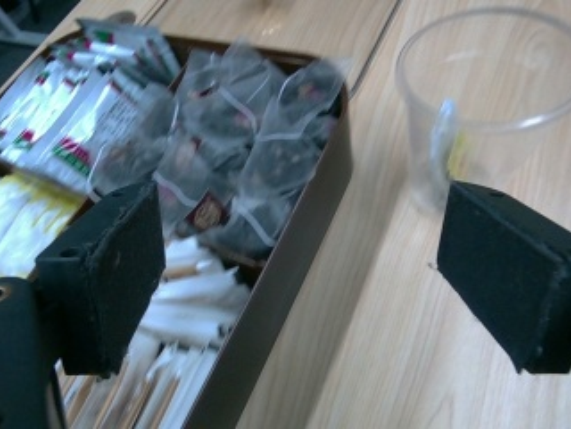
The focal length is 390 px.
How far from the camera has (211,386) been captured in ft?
0.512

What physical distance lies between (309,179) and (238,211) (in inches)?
1.50

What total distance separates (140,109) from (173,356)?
0.168 m

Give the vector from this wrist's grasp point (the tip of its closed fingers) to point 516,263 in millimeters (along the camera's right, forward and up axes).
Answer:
(38, -35, -8)

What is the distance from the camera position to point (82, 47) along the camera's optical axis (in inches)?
10.97

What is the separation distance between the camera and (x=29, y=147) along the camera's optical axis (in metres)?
0.251

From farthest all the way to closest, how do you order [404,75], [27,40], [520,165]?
[27,40]
[520,165]
[404,75]

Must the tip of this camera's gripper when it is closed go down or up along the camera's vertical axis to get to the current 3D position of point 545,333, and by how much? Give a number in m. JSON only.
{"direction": "down", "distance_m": 0.020}

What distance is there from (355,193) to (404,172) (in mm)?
34

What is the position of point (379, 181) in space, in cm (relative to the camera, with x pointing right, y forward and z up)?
(6.0, 25.1, 2.1)

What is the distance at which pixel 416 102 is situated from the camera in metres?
0.160

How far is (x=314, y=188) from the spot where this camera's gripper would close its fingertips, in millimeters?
84

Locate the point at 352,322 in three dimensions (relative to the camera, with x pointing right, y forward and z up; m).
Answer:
(0.036, 0.211, -0.059)

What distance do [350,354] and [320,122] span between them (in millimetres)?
124

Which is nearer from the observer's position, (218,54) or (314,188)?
(314,188)

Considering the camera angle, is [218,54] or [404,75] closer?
[404,75]

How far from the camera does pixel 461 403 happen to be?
18.3cm

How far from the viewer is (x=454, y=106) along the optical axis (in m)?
0.199

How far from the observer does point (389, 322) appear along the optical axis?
20.7 cm

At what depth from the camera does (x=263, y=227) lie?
0.596 feet

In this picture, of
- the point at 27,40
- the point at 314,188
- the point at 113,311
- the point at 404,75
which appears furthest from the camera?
the point at 27,40

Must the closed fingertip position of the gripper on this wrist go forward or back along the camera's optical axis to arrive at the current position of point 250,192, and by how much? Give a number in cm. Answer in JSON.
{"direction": "forward", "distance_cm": 8.2}

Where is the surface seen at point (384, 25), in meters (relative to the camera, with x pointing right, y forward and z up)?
(0.082, 0.323, 0.156)

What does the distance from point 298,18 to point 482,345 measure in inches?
11.89

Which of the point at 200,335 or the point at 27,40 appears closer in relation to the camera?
the point at 200,335

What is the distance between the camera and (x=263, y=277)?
0.170 m

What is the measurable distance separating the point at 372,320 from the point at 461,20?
153 mm
